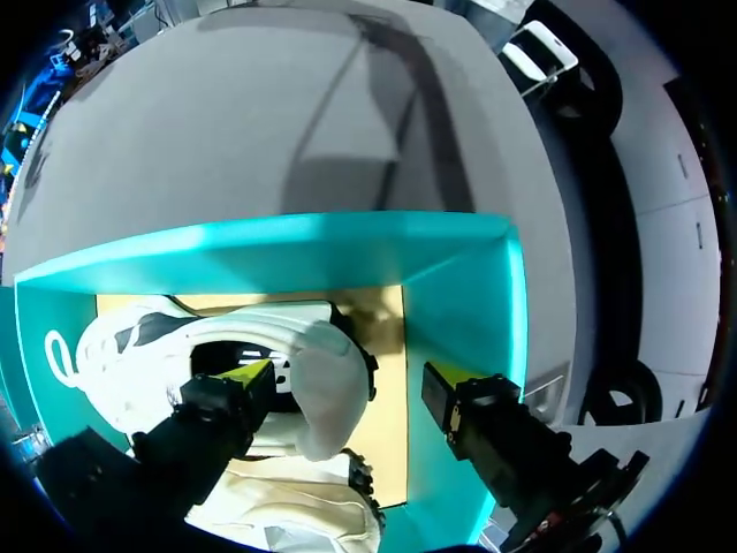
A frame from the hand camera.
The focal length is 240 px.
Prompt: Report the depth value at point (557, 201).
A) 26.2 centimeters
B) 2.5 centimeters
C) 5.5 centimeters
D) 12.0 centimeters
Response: A)

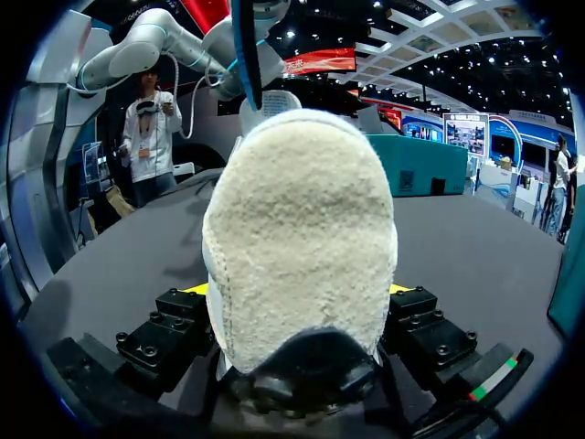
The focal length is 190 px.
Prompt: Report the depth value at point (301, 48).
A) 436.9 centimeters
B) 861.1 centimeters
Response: A)

